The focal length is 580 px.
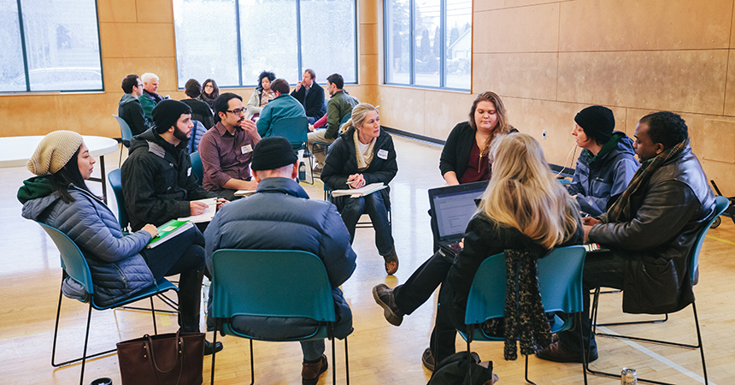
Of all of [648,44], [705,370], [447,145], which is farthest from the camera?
[648,44]

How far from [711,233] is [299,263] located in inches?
176

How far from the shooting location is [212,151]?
4273 mm

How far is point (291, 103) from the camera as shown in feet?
22.1

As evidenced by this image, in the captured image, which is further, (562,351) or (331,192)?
(331,192)

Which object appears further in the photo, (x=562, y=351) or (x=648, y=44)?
(x=648, y=44)

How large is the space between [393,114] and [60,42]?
6.54 meters

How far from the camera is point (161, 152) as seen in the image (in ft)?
11.0

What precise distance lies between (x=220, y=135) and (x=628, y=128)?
15.4ft

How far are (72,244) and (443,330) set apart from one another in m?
1.71

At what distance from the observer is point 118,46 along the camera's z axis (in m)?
10.9

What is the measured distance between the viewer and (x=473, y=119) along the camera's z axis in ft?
12.9

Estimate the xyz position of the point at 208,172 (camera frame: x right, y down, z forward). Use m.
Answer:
(-1.17, -0.15, 4.27)

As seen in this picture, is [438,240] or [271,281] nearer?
[271,281]

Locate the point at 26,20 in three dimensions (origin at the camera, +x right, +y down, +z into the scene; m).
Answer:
(-6.13, -3.09, 10.48)

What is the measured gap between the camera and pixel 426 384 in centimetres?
263

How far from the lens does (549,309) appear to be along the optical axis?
2355 mm

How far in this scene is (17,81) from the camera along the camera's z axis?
10602mm

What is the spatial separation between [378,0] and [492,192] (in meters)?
11.1

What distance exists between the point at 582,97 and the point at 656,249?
16.5 ft

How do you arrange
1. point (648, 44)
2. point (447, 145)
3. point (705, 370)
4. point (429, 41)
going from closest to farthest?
point (705, 370), point (447, 145), point (648, 44), point (429, 41)

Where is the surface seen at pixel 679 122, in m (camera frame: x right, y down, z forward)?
(1.46, -0.32, 2.72)

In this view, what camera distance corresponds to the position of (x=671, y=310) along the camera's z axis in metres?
2.69
